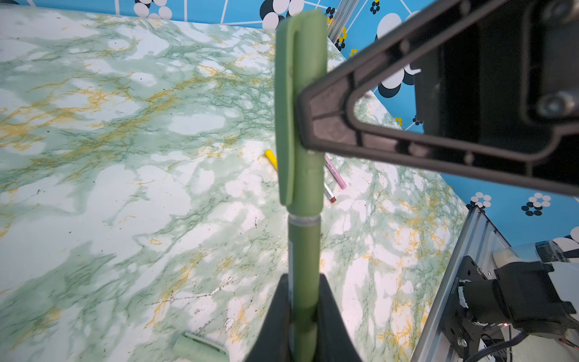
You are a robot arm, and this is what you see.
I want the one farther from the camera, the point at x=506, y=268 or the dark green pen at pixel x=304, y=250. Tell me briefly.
Farther: the point at x=506, y=268
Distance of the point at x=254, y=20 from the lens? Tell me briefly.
21.8 inches, roughly.
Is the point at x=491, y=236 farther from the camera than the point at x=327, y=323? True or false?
True
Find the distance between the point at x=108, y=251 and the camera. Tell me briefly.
8.2 inches.
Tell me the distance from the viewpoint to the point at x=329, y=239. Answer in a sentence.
The depth is 13.0 inches.
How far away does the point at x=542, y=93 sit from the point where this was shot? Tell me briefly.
About 2.2 inches from the camera.
